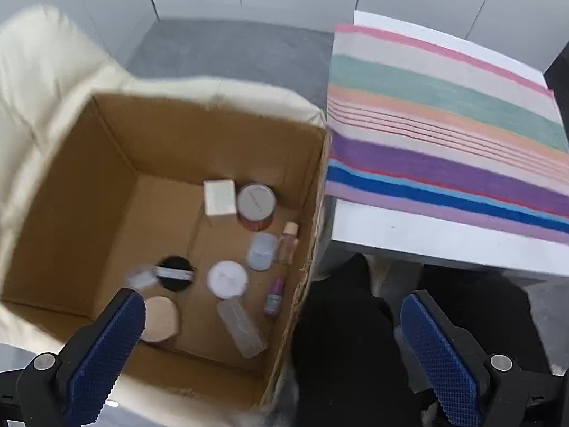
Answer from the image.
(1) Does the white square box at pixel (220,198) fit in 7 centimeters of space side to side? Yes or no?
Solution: yes
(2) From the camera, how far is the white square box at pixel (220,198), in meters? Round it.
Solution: 0.46 meters or so.
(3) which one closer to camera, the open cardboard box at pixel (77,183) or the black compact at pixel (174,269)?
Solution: That would be the open cardboard box.
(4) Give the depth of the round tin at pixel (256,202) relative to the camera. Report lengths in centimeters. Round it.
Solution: That's 45 centimeters.
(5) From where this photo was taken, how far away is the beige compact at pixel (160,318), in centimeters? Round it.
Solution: Depth: 42 centimeters.
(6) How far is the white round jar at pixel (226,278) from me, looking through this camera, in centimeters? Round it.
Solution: Around 46 centimeters.
